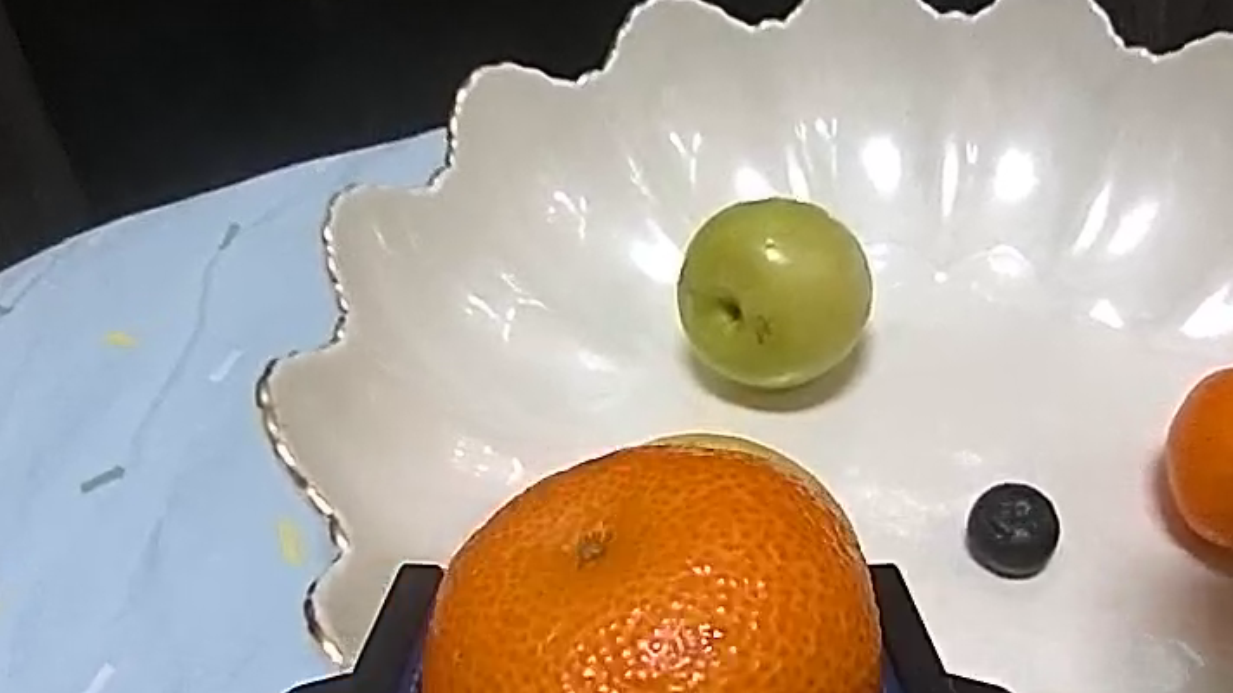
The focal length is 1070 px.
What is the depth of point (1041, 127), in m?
0.30
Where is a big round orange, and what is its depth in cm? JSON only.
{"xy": [652, 669], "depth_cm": 8.5}
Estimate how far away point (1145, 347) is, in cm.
27.2
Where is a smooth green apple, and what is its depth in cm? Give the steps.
Location: (773, 291)
Edges: (757, 200), (792, 397)
Apparent size = sqrt((792 - 757)**2 + (397 - 200)**2) = 200 px
True size ~ 4.9 cm
Distance = focal length * true size / apparent size = 1070 * 4.9 / 200 = 26.2 cm
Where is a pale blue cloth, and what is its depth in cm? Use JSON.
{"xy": [2, 531], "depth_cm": 26.6}
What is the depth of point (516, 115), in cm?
29.1
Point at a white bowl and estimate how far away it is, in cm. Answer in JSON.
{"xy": [1007, 184], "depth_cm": 30.7}
